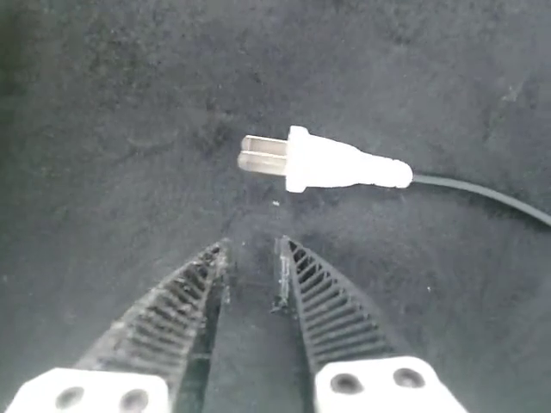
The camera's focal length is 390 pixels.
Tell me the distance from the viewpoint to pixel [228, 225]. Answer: It's roughly 137 millimetres from the lens.
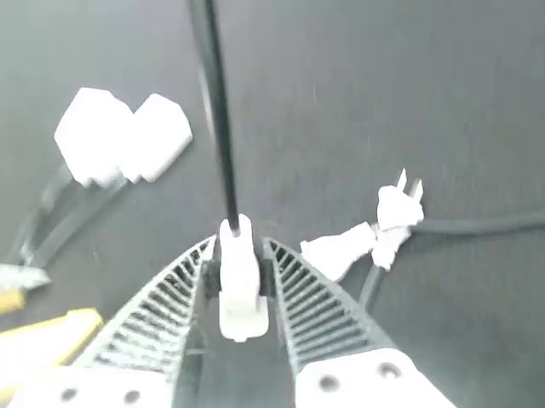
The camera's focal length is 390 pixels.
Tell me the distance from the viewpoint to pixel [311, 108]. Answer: It's roughly 280 millimetres from the lens.
